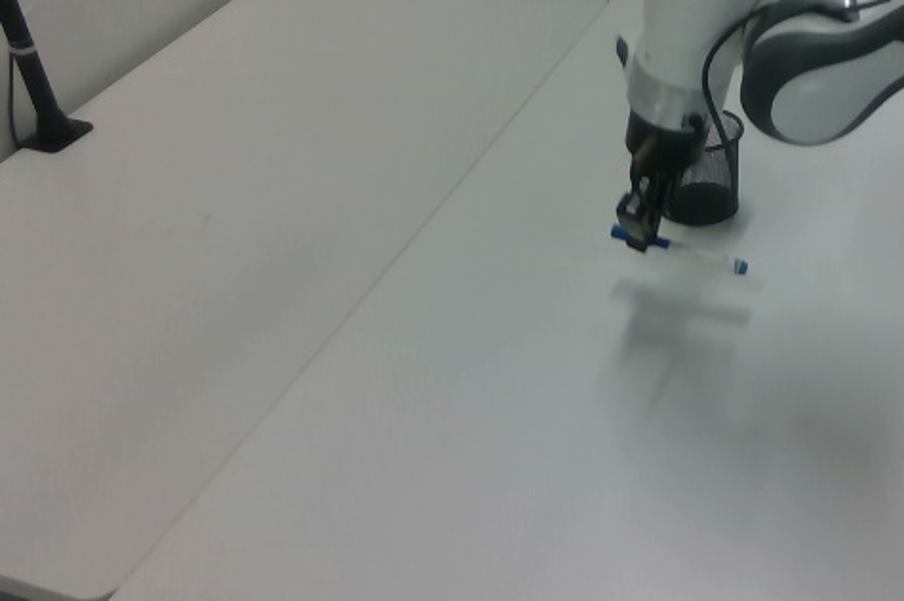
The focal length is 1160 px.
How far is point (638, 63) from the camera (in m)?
0.977
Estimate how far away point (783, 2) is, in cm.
90.2
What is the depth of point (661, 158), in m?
1.029
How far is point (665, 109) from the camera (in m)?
0.983
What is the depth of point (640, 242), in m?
1.130
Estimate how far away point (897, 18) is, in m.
0.835
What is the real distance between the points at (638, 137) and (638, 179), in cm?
4.5
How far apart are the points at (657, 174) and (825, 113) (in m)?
0.213
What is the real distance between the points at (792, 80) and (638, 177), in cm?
23.1
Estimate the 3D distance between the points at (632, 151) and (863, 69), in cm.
25.4
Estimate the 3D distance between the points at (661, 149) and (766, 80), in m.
0.172
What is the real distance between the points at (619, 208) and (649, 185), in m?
0.034
